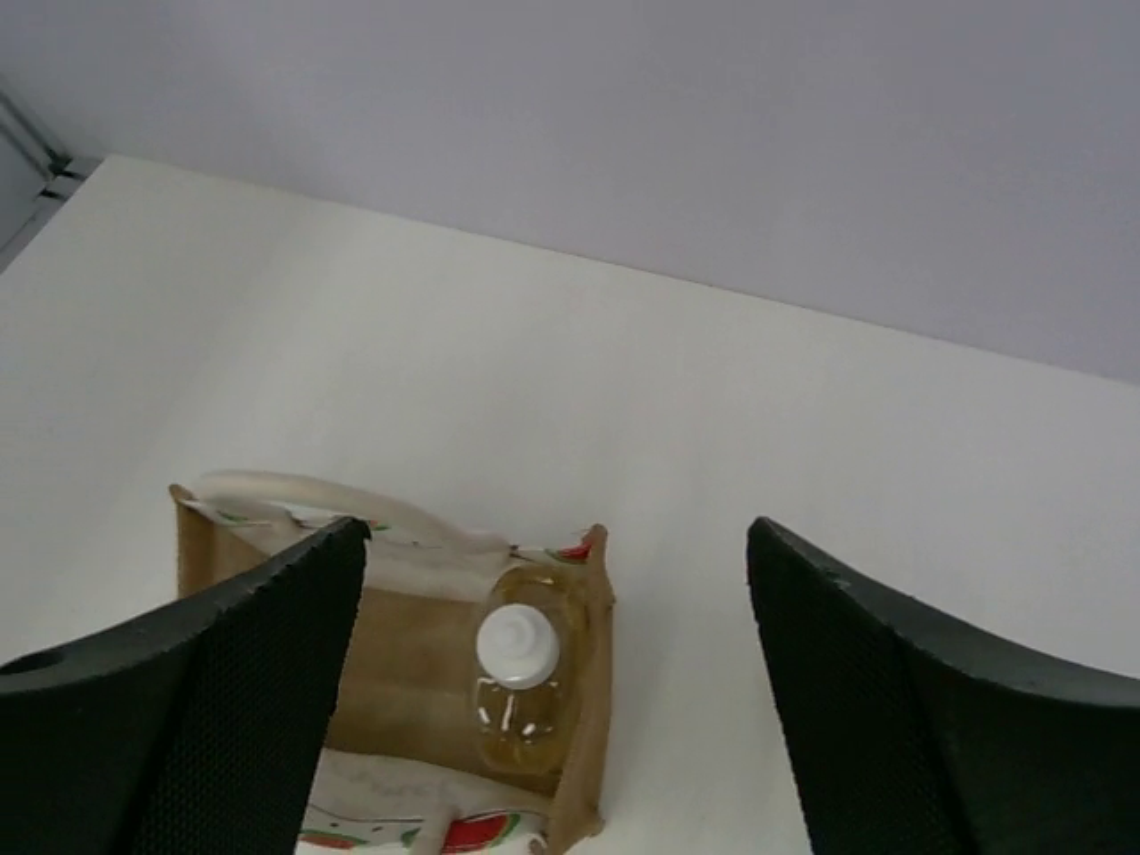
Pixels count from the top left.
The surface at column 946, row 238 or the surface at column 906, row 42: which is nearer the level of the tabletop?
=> The surface at column 946, row 238
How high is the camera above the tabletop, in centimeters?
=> 45.6 cm
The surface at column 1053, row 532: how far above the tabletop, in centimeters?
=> 0.0 cm
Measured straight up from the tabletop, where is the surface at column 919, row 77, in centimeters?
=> 20.8 cm
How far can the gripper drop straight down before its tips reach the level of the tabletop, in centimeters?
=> 31.5 cm
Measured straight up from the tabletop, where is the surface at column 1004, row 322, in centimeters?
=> 3.5 cm
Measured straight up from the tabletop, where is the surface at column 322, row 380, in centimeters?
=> 0.0 cm
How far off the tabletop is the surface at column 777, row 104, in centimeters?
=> 17.8 cm
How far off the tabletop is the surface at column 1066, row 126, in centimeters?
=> 19.4 cm
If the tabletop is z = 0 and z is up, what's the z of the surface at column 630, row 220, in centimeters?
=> 5.5 cm
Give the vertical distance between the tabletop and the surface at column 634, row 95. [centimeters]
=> 16.6 cm
